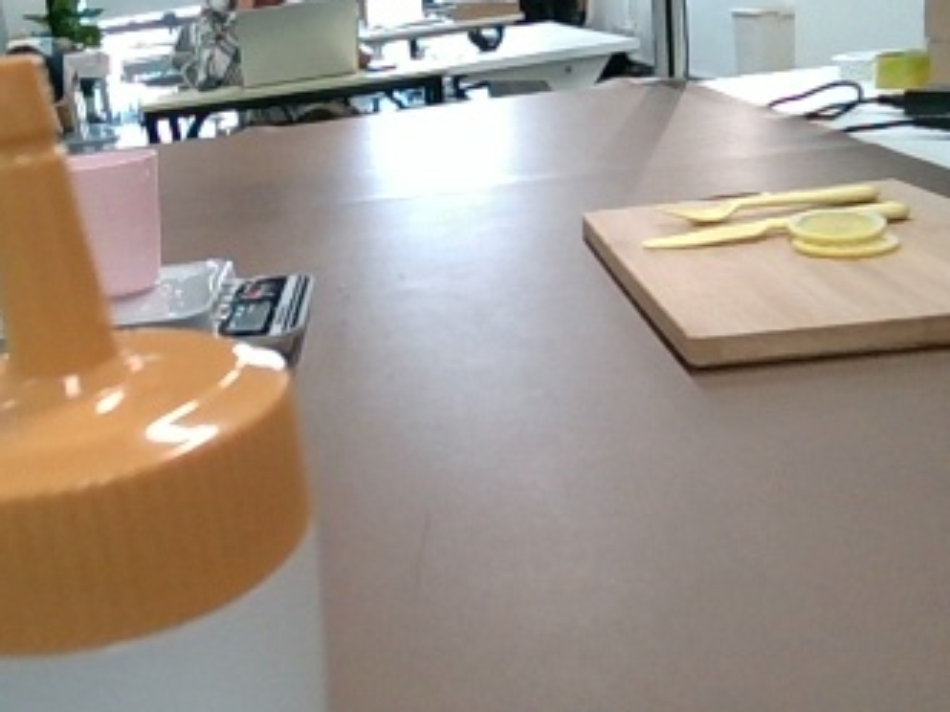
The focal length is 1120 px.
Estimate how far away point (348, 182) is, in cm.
124.2
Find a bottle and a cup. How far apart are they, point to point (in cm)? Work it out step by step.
Bottle: pixel (87, 515), depth ≈ 10.9 cm
Cup: pixel (119, 185), depth ≈ 66.4 cm
Difference across the image ≈ 14.3 cm
Depth difference = 66.4 − 10.9 = 55.5 cm
Distance = √(difference across the image² + depth difference²) = √(14.3² + 55.5²) = 57.3 cm
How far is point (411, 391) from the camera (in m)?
0.578
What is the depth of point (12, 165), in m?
0.121
